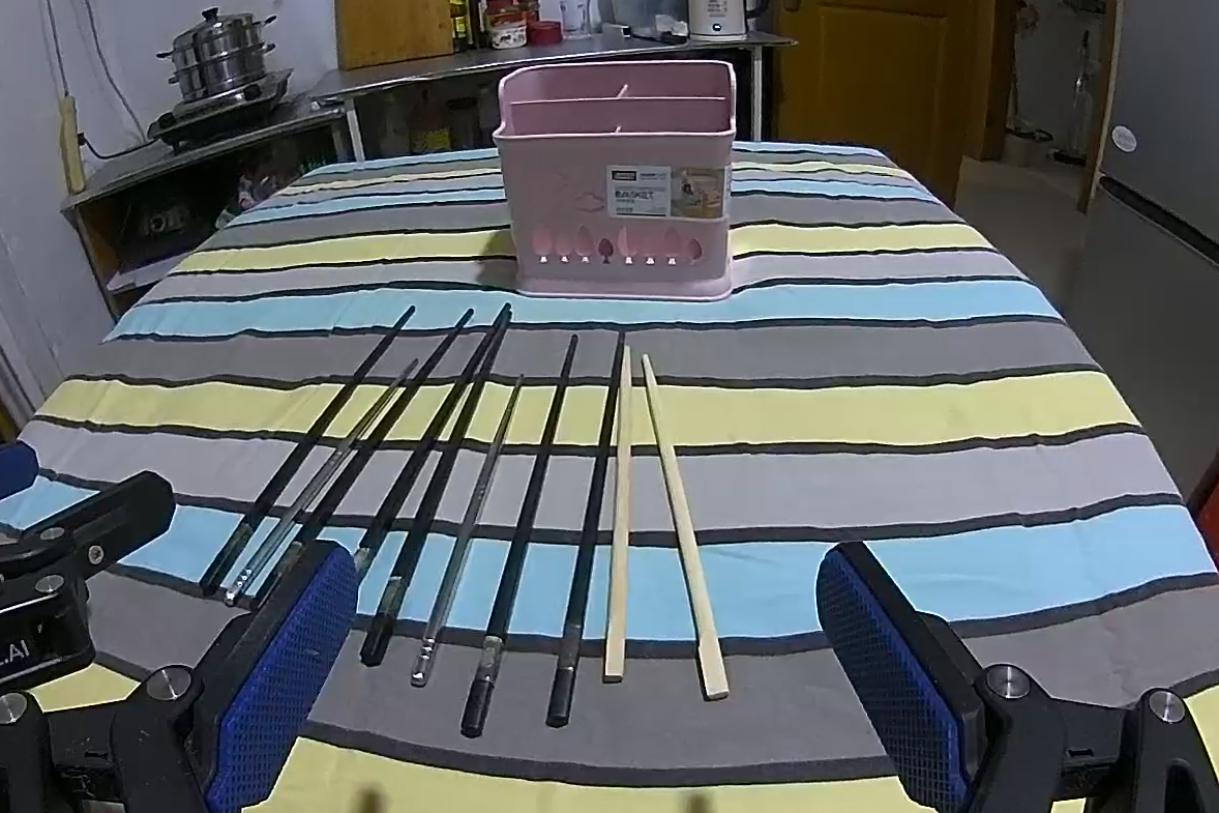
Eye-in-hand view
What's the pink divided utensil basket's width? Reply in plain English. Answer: Something like 13.7 centimetres.
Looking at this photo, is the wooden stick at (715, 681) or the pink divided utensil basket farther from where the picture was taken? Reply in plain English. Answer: Looks like the pink divided utensil basket.
